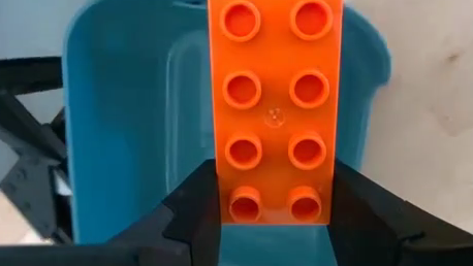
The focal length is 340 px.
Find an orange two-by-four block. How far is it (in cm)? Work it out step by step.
Pixel: (274, 22)
Edge pixels: (213, 106), (337, 103)
Span in the image = sqrt((337 - 213)^2 + (106 - 103)^2) = 124 px
Actual span: about 2.8 cm
Distance from the camera = focal length * actual span / span in the image = 340 * 2.8 / 124 = 7.7 cm
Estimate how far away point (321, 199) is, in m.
0.09
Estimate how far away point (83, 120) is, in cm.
16.2
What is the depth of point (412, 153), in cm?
19.4
